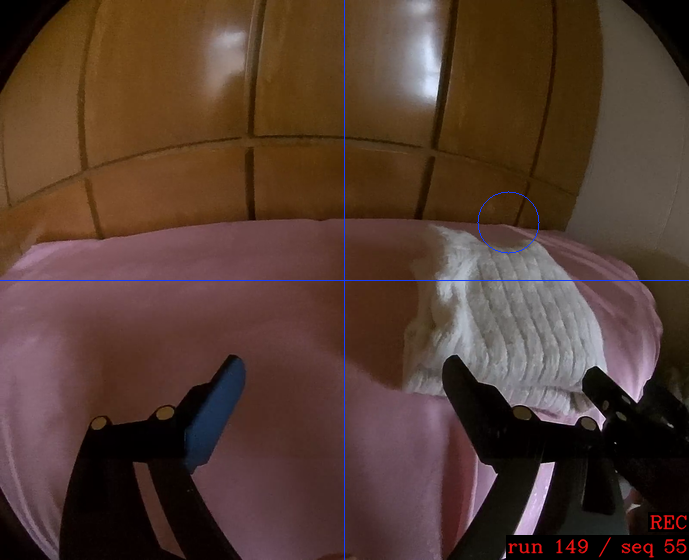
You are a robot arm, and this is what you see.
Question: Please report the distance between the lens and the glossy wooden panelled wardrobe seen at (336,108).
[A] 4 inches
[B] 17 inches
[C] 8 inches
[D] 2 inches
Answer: [B] 17 inches

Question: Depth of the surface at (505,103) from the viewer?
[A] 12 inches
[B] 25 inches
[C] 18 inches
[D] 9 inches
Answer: [C] 18 inches

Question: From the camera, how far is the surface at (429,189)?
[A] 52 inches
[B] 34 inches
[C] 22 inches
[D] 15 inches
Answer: [C] 22 inches

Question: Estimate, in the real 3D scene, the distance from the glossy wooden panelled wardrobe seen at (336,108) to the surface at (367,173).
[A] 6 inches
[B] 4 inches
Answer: [A] 6 inches

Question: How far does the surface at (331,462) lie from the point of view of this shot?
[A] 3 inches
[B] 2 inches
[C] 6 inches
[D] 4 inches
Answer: [C] 6 inches

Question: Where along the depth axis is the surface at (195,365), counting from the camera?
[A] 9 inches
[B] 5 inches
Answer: [A] 9 inches

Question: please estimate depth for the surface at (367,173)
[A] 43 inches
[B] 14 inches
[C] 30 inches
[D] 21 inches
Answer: [D] 21 inches

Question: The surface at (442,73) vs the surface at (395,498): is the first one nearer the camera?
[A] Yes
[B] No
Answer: [B] No

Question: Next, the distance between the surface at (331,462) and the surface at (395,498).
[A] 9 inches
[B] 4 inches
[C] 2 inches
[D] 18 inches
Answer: [C] 2 inches

